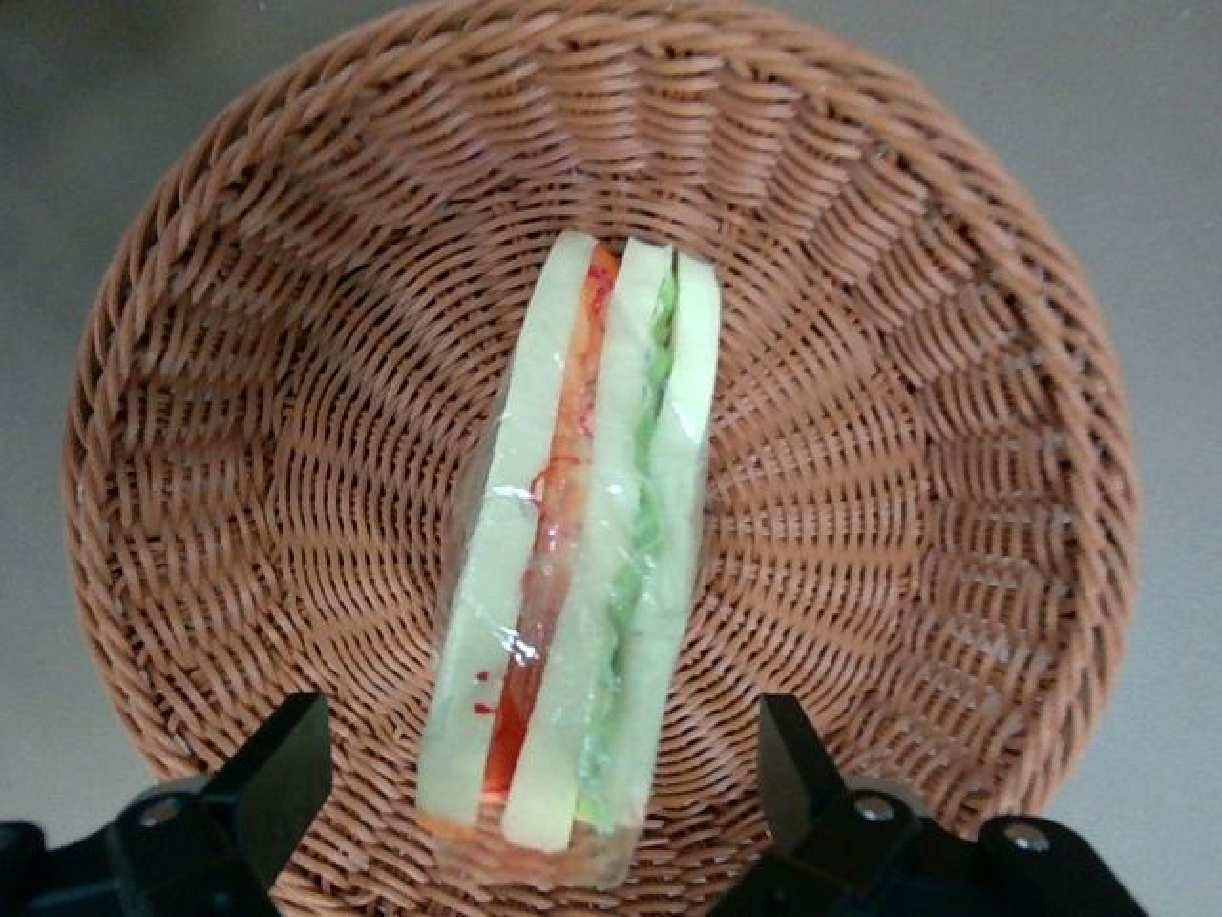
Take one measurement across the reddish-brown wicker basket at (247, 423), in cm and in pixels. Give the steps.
Real size ≈ 28.7 cm
Edges: (63, 458), (1133, 458)
Apparent size = 1133 − 63 = 1070 px
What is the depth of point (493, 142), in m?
0.21
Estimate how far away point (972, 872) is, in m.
0.10
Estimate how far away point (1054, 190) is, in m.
0.23
